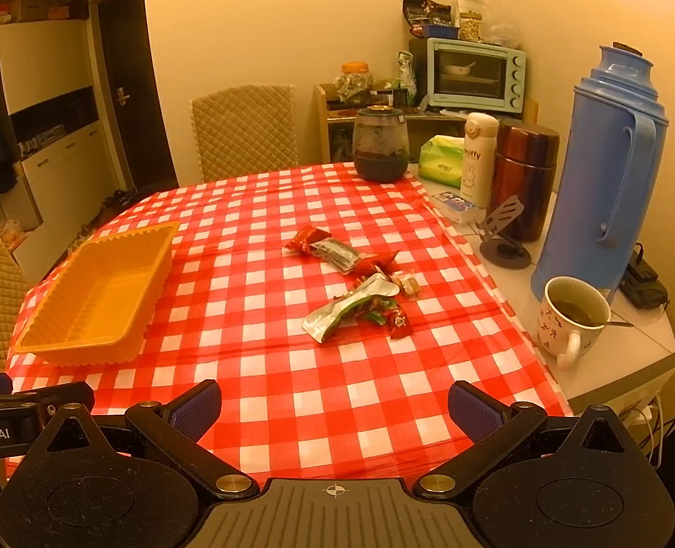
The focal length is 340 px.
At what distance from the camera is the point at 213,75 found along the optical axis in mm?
1333

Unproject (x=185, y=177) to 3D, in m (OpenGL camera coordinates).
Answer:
(-0.762, 0.497, -1.599)

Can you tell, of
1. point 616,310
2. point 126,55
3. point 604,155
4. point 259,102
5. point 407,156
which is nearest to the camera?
point 604,155

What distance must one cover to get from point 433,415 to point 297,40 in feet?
5.14

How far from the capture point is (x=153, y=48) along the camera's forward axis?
1.20m

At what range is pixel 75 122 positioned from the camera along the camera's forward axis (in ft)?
7.25

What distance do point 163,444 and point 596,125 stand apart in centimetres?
43.1

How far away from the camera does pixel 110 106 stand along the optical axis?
2.53 metres

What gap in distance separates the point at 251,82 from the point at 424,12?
2.802 feet

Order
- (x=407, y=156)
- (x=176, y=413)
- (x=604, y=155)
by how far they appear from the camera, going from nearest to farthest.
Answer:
(x=176, y=413) → (x=604, y=155) → (x=407, y=156)

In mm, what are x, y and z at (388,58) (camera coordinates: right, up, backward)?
(235, 1000, -1372)

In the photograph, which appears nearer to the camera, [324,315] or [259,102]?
[324,315]

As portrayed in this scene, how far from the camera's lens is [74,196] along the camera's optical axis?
2.17 meters

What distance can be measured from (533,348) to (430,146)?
1.814ft

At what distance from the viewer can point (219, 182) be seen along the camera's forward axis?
0.84 m

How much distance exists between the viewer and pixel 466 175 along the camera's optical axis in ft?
2.08

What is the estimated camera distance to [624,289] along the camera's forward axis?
41.6cm

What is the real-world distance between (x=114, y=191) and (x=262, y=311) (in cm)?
326.8

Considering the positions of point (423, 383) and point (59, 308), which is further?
point (59, 308)

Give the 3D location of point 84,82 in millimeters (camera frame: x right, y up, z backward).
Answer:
(-2245, 1779, -2152)

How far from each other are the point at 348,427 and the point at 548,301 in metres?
0.25

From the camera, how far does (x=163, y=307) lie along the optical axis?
456 millimetres

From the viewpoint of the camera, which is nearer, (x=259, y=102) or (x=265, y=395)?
(x=265, y=395)
